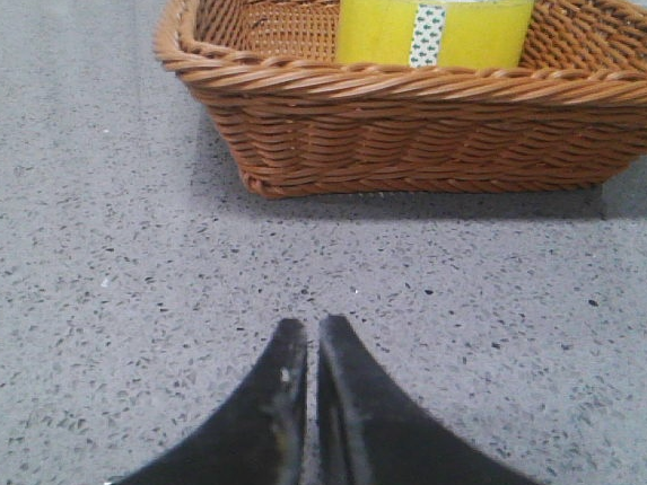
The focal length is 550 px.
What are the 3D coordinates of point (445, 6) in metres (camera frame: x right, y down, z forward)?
(0.062, -0.120, 0.281)

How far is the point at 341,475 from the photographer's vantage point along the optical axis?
7.5 cm

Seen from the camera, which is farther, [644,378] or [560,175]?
[560,175]

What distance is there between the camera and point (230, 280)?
0.201 metres

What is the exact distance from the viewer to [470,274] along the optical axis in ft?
0.704

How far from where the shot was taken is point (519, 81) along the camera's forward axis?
0.632 ft

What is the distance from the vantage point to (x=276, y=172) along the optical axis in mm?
229

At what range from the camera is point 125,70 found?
1.154ft

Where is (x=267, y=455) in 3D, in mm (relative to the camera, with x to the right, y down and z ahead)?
(-6, 24, 64)

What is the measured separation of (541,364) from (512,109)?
0.089 metres

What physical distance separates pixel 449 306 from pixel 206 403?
0.091 m

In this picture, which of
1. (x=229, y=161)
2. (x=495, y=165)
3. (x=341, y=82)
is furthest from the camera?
(x=229, y=161)

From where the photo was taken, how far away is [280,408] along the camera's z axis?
77mm

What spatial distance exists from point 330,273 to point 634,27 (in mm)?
215

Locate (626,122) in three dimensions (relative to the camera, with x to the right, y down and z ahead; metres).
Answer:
(0.115, -0.046, 0.216)

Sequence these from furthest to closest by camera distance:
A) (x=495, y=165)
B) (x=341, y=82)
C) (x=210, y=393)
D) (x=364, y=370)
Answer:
(x=495, y=165) → (x=341, y=82) → (x=210, y=393) → (x=364, y=370)

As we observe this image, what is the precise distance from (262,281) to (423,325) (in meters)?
0.059

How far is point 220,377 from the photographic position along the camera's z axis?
0.167 meters

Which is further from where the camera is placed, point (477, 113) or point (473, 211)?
point (473, 211)

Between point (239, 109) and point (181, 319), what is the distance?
0.076 m

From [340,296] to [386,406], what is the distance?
121 mm

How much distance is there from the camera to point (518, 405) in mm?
168
